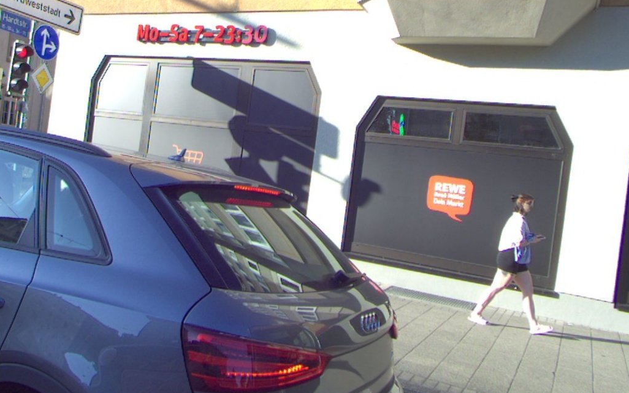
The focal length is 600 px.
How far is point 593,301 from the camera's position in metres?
8.53

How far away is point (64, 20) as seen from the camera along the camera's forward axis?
10.2 metres

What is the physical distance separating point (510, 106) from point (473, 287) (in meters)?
2.52

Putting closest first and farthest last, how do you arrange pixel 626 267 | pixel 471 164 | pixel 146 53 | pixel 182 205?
pixel 182 205 → pixel 626 267 → pixel 471 164 → pixel 146 53

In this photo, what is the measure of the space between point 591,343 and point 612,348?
21 centimetres

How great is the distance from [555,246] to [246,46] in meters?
5.61

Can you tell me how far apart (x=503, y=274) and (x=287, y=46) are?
4.94 m

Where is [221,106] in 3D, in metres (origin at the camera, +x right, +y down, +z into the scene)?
(-1.67, -1.53, 10.60)

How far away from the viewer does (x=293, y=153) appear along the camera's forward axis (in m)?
10.1

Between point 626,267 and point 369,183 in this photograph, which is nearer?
point 626,267

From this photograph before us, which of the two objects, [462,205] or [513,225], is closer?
[513,225]

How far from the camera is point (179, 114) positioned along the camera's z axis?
10.9 m

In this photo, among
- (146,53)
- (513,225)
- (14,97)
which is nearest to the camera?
(513,225)

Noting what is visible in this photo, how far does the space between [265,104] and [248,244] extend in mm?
7828

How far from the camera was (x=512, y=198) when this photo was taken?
353 inches

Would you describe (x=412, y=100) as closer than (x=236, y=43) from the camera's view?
Yes

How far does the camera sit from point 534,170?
29.1 feet

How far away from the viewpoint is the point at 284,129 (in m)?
10.2

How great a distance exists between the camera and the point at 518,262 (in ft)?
24.6

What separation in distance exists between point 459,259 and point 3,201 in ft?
24.4

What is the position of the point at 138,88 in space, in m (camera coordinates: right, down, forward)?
(-3.39, -2.01, 11.28)

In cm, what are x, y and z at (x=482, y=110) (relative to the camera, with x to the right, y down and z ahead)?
(236, -120, 908)

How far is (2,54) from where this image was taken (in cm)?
2855
